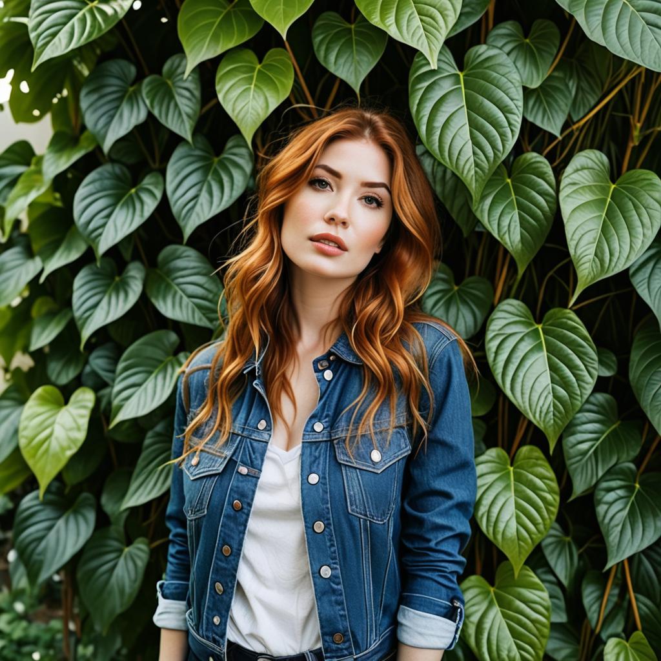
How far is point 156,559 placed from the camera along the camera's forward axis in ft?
5.31

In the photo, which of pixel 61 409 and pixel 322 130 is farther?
pixel 61 409

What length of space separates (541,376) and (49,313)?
3.46ft

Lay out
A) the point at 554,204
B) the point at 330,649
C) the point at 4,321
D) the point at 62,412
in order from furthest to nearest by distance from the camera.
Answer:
the point at 4,321, the point at 62,412, the point at 554,204, the point at 330,649

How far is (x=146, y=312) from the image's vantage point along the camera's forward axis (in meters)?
1.56

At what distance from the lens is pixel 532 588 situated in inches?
50.8

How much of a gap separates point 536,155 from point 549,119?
2.7 inches

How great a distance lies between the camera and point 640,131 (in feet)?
4.35

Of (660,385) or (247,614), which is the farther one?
(660,385)

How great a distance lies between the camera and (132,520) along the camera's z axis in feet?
5.25

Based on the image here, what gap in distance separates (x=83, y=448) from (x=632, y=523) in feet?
3.60

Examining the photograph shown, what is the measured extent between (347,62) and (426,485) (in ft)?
2.31

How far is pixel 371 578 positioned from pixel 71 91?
1.16 m

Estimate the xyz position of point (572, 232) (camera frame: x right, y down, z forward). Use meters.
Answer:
(0.38, -0.15, 1.19)

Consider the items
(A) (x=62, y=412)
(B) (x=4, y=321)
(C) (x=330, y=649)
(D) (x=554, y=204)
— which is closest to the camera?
(C) (x=330, y=649)

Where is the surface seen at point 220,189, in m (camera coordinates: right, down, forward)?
(-0.20, -0.26, 1.37)

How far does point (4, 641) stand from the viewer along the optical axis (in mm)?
2123

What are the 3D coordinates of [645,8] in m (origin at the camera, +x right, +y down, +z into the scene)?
(0.49, -0.50, 1.16)

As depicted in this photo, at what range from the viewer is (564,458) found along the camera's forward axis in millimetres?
1367

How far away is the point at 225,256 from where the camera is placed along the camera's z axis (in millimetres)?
1422

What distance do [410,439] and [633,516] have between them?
19.7 inches

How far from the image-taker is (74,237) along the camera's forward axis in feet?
5.08

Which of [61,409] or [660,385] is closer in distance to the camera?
[660,385]
